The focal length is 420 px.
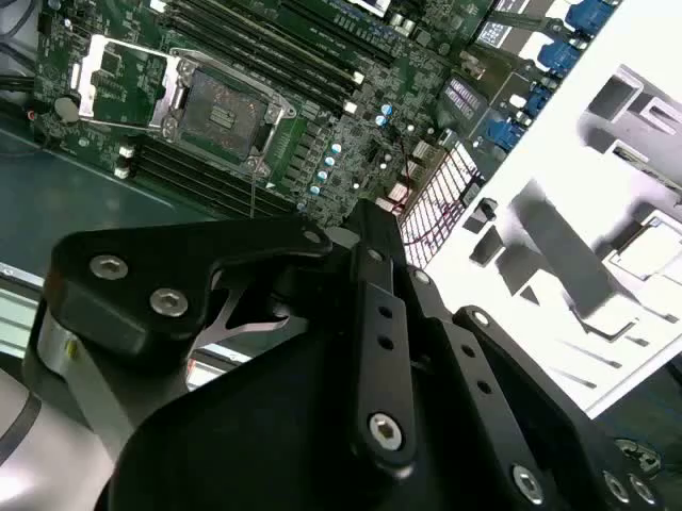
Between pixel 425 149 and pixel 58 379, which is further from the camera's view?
pixel 425 149

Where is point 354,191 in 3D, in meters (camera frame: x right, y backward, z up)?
(0.013, -0.367, 0.053)

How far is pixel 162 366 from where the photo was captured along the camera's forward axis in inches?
2.85

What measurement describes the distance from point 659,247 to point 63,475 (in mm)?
578

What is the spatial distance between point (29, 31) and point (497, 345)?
404 mm

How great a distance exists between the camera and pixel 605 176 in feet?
1.20

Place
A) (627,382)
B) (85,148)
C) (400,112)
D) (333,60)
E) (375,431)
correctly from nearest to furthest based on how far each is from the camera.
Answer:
(375,431) < (333,60) < (400,112) < (85,148) < (627,382)

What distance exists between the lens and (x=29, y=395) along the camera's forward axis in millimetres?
404

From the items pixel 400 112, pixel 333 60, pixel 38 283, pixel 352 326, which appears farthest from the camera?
pixel 38 283

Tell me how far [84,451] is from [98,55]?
349 millimetres

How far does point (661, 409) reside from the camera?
1732 millimetres

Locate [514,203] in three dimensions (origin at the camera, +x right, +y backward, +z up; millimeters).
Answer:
(159, -383, 44)

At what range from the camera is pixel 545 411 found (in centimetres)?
9.4

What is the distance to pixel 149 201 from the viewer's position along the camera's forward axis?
0.36 m

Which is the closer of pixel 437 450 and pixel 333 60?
pixel 437 450

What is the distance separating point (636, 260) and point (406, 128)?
0.26 metres

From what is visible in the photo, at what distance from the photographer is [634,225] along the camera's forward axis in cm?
38.5

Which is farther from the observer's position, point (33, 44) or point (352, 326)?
point (33, 44)

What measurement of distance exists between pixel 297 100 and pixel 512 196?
193 mm

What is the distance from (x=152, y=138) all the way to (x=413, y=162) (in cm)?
21.5

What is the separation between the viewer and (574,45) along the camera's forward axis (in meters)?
0.20

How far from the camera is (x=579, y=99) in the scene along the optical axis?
0.588 ft

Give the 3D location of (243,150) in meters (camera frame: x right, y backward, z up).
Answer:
(-0.079, -0.348, 0.084)
